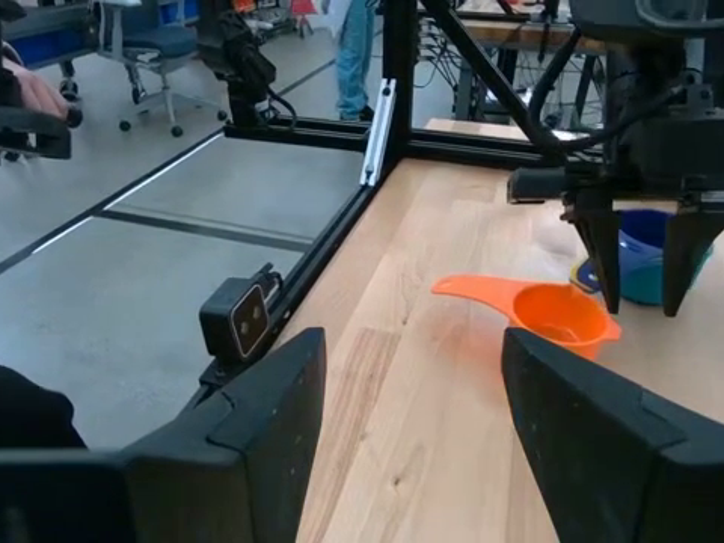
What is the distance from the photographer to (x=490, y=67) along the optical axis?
0.616 metres

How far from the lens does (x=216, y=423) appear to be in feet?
0.210

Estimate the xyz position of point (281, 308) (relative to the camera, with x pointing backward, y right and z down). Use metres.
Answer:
(-0.428, -0.070, 0.032)

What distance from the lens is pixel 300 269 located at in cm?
48.2

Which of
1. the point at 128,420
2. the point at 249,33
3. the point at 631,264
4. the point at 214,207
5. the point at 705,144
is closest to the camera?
the point at 705,144

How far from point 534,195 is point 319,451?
0.218 metres

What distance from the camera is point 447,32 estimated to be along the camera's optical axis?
0.604 metres

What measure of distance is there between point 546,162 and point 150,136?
9.716 feet

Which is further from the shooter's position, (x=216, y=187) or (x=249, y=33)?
(x=216, y=187)

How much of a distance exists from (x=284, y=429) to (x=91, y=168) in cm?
304.5

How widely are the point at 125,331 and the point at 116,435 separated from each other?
419 millimetres

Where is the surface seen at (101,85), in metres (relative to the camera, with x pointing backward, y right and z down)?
(-3.957, -2.083, -1.493)

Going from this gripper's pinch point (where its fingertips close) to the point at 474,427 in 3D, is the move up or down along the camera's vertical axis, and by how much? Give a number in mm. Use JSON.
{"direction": "down", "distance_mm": 88}

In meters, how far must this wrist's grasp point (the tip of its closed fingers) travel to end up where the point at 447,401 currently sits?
0.255

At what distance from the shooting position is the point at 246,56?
2.301ft

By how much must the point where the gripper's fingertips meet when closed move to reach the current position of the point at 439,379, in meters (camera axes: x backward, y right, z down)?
(-0.257, 0.045, 0.062)

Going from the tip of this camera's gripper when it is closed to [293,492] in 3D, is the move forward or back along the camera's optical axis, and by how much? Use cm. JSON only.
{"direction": "back", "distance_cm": 3.0}

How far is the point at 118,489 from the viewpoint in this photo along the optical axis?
0.114ft

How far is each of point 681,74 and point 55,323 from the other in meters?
1.822

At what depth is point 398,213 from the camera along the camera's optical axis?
1.895 ft

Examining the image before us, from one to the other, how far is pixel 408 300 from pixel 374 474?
17.4cm

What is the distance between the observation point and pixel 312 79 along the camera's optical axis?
13.219ft

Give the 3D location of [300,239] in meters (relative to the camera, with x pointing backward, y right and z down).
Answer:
(-2.047, -0.252, -0.135)

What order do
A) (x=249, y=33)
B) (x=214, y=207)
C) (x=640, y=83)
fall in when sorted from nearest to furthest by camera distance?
(x=640, y=83)
(x=249, y=33)
(x=214, y=207)

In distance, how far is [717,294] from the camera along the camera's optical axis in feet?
1.456

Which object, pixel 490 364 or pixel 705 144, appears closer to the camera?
pixel 705 144

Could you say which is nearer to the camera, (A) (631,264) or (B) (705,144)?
(B) (705,144)
